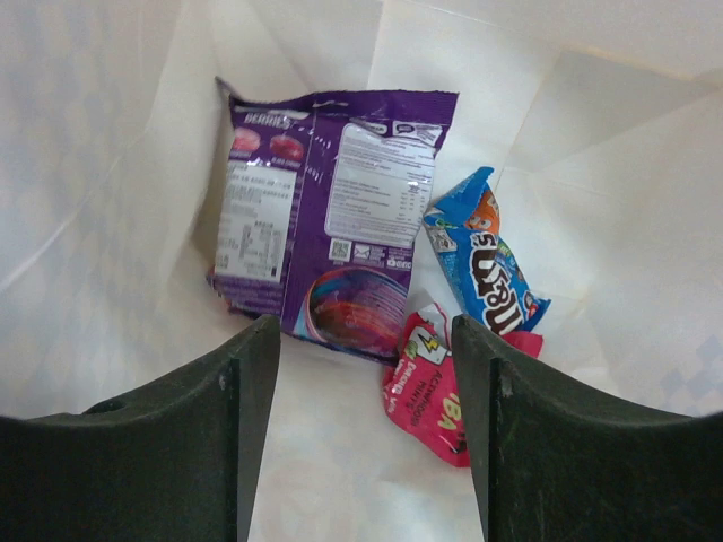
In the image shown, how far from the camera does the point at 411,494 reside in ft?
0.88

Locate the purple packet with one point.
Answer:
[328, 213]

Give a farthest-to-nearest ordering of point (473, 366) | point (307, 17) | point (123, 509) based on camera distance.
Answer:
point (307, 17) → point (473, 366) → point (123, 509)

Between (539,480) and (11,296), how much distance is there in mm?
289

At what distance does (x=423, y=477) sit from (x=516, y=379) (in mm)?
207

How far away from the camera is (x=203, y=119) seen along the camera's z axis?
0.975 ft

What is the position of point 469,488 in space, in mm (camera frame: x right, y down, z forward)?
(62, 131, 273)

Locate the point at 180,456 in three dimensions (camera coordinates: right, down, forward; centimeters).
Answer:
(-3.1, 2.9, 7.2)

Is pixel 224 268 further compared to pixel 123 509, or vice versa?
pixel 224 268

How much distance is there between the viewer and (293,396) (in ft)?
0.87

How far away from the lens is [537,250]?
1.118ft

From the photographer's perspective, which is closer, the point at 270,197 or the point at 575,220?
the point at 270,197

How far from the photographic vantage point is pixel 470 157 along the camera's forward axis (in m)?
0.32

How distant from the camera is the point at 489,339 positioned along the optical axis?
117mm

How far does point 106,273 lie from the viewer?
0.26 metres

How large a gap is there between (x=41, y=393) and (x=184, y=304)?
0.288 ft

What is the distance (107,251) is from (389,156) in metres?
0.18

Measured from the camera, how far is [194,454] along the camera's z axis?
0.254 ft

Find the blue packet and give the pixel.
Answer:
(485, 264)
